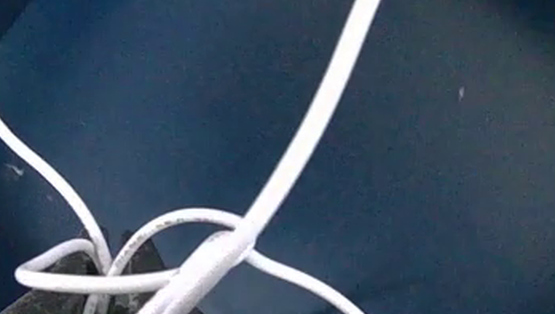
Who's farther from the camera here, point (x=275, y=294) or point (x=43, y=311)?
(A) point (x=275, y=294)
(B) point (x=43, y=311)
(A)
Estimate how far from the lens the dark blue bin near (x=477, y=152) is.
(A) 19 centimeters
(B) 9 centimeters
(A)
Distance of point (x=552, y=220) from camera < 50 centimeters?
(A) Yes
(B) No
(A)
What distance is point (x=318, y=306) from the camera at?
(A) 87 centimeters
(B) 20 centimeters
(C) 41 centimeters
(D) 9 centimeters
(B)
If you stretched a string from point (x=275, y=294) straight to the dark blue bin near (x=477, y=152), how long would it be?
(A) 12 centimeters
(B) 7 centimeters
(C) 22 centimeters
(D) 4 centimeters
(B)
